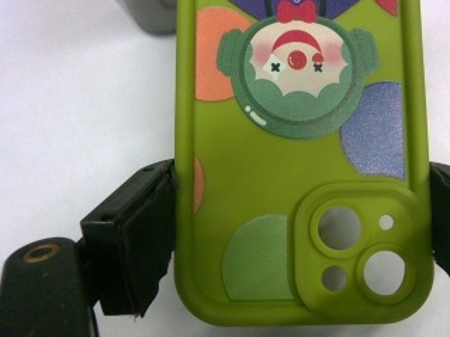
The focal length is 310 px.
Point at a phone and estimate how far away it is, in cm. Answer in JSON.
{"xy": [303, 207], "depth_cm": 8.1}
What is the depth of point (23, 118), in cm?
15.7
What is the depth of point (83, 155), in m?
0.15
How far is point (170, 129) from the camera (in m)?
0.15
